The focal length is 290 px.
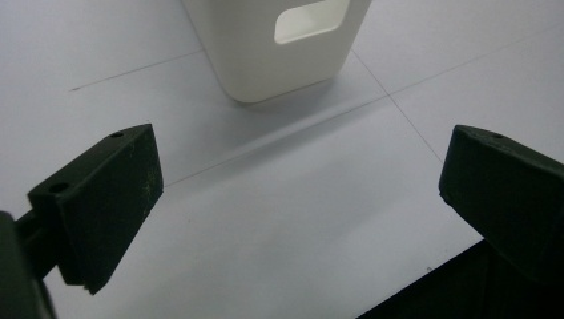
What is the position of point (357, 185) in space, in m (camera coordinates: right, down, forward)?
(0.046, 0.016, 0.176)

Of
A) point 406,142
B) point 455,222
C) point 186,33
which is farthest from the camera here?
point 186,33

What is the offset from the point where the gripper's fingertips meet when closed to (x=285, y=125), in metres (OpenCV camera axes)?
(-0.003, -0.018, 0.083)

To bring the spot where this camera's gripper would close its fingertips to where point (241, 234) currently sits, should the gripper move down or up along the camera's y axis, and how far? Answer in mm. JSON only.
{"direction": "down", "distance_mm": 46}

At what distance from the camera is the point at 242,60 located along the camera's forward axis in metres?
0.152

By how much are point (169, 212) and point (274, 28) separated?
0.366 ft

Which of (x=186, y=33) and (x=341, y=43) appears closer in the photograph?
(x=341, y=43)

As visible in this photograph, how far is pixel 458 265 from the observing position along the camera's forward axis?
6.25 inches

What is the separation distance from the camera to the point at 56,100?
18.6cm

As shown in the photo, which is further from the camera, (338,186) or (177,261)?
(338,186)

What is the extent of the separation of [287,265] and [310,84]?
0.124 metres

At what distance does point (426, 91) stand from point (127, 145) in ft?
0.683

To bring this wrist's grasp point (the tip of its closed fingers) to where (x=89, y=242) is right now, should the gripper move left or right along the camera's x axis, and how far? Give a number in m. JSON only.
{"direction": "left", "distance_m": 0.045}

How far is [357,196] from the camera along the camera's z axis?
6.81 inches

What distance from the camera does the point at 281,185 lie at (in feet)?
0.565

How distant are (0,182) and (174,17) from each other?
0.160m

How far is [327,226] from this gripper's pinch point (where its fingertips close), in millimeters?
73

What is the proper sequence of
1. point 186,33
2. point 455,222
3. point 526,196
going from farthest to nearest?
point 186,33, point 455,222, point 526,196

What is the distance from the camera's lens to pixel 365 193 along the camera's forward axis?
174 millimetres

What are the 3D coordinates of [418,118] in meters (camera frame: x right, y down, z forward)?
(0.095, -0.029, 0.202)

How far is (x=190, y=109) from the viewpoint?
19.1 cm

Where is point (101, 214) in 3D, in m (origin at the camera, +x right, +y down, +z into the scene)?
(-0.040, 0.012, 0.064)

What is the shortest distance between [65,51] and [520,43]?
360mm

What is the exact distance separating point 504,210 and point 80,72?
243 mm

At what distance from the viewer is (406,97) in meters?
0.209

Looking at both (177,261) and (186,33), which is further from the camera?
(186,33)

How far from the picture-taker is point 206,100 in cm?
19.5
